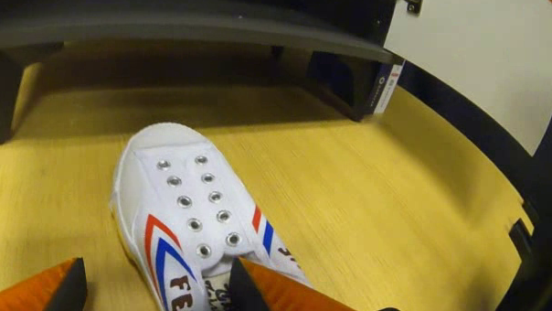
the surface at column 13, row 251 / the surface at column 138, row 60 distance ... 0.35 m
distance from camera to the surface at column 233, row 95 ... 0.37 m
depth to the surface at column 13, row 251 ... 0.12 m
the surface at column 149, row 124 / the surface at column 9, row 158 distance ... 0.15 m
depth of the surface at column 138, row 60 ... 0.38 m
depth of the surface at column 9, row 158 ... 0.17 m
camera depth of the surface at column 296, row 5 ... 0.48 m
